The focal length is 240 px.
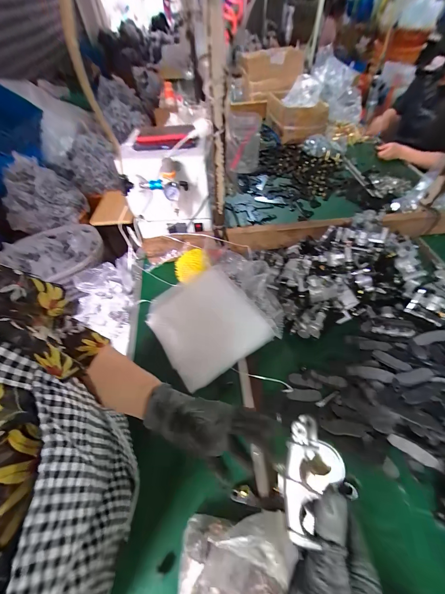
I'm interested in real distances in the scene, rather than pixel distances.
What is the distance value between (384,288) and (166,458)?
641 millimetres

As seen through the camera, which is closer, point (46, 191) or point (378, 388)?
point (378, 388)

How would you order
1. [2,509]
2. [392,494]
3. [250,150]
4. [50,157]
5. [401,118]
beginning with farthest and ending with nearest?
1. [50,157]
2. [401,118]
3. [250,150]
4. [392,494]
5. [2,509]

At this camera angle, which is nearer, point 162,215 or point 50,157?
point 162,215

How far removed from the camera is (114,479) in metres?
0.282

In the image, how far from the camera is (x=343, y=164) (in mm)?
1122

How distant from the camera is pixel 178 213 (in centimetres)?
69.5

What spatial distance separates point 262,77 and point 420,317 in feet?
5.191

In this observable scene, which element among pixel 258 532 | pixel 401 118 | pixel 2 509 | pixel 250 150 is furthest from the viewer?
pixel 401 118

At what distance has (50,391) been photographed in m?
0.216

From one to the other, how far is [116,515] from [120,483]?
0.107 ft

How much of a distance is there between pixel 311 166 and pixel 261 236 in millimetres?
568

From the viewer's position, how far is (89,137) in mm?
1950

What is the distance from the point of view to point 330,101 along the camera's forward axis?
1328 mm

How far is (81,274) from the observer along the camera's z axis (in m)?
0.937

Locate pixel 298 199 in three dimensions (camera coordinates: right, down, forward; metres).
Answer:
(0.301, -0.389, 0.959)

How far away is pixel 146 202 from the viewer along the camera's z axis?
706 mm

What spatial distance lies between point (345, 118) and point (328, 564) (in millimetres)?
1862

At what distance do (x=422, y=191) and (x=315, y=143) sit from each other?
1.723ft

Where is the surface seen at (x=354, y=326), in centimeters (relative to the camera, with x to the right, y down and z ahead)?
(33.4, 7.6, 61.1)

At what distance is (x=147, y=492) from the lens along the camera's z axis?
41.7 cm

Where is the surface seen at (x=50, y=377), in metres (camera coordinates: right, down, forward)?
(-0.158, 0.074, 0.222)

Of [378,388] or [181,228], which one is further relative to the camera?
[181,228]
